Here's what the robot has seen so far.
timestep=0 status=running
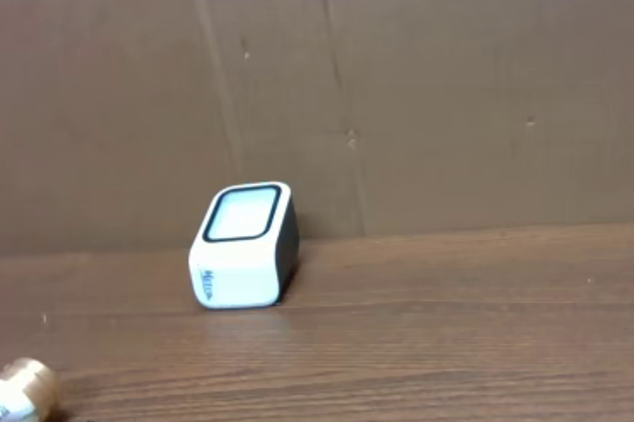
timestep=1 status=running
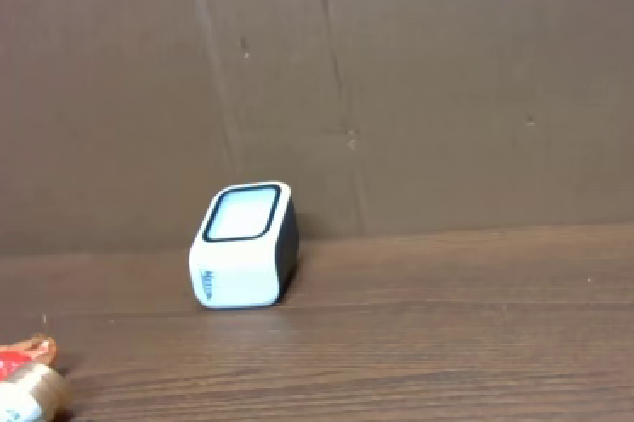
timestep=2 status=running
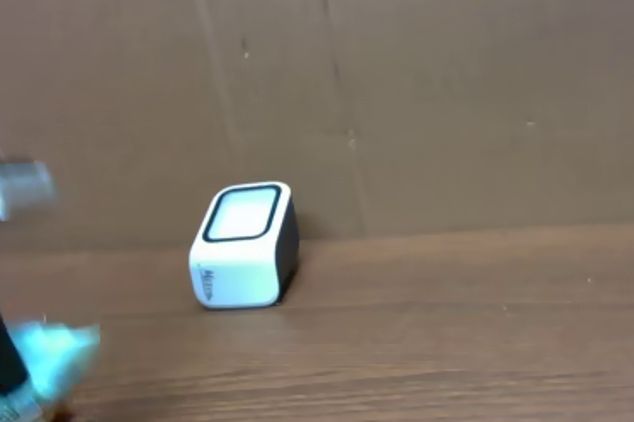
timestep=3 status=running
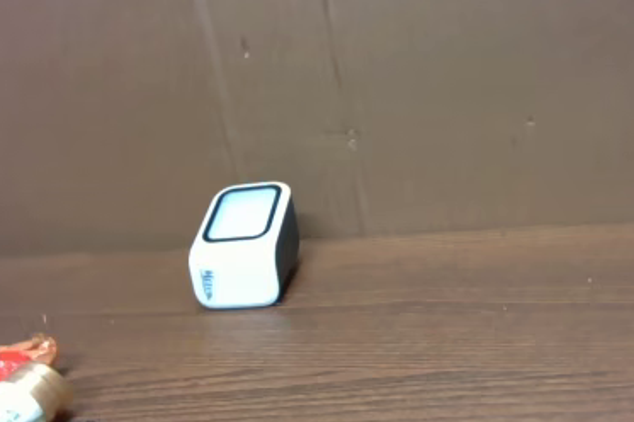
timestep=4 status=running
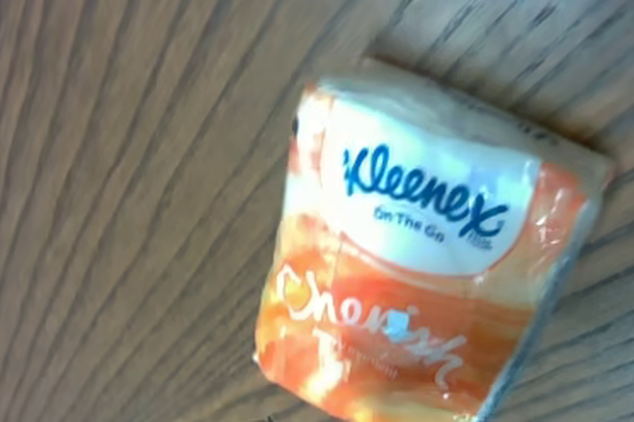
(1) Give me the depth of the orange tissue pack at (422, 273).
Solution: roughly 0.098 meters
